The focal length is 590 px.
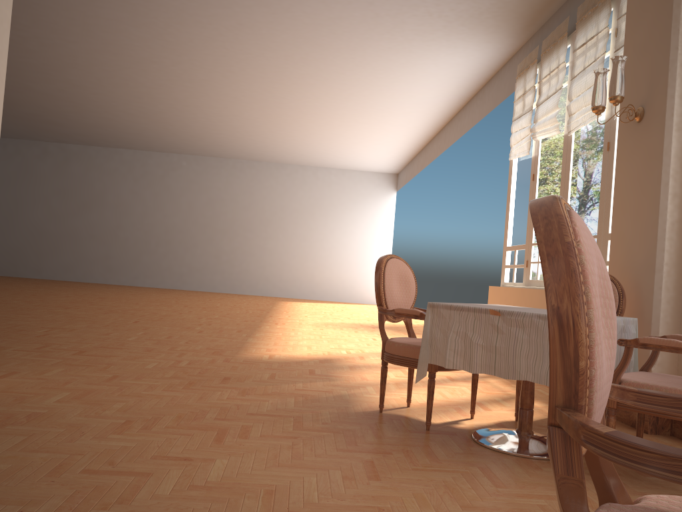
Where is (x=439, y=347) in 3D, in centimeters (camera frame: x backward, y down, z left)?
(-290, 41, -48)

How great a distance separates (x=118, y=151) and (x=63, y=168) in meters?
1.66

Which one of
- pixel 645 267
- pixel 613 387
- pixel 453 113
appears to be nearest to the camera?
pixel 613 387

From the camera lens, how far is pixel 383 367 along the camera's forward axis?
343 centimetres

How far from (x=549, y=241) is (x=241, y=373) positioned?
3793 millimetres

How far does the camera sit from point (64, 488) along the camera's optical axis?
1.96 m

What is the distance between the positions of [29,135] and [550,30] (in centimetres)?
1466

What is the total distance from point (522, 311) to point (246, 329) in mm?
5296

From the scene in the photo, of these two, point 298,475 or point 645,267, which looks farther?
point 645,267

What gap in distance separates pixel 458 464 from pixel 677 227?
6.63 ft

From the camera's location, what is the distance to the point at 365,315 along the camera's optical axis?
1246 cm

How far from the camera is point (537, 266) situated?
21.2 ft

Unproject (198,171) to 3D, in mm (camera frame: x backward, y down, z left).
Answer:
(-17526, -2713, 4239)

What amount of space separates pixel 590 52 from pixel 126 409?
5.07m

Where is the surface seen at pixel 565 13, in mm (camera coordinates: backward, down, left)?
(-6536, -2759, -2480)

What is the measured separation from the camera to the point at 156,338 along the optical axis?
19.6 ft

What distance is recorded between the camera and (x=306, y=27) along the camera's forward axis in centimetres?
779

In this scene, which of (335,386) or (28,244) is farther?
(28,244)

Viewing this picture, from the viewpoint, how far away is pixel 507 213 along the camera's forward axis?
760 centimetres

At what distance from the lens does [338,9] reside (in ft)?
23.6

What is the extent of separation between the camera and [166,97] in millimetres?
11576

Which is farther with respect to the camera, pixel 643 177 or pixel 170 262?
pixel 170 262

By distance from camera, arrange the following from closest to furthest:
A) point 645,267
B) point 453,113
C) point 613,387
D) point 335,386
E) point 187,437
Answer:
point 613,387, point 187,437, point 645,267, point 335,386, point 453,113
